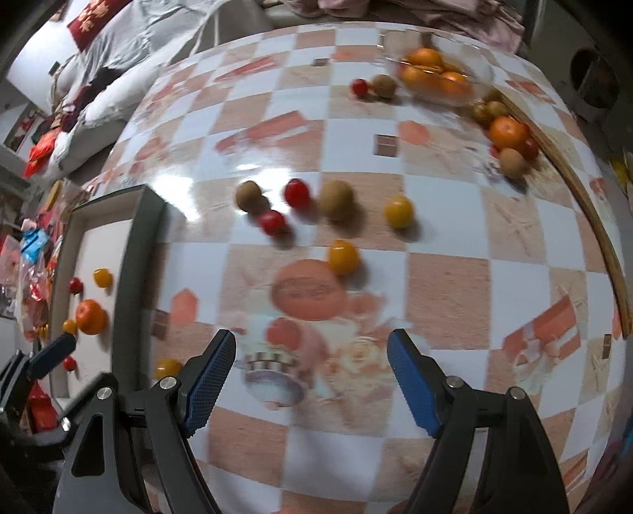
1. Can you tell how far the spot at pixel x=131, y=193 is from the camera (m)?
0.19m, roughly.
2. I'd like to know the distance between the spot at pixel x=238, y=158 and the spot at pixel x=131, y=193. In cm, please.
Close to 12cm.
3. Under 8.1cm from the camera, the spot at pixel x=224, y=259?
No.
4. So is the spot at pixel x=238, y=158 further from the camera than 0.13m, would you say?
Yes.
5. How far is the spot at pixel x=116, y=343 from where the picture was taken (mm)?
That's 150mm.
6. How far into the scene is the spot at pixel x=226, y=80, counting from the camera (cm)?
Roughly 26cm.
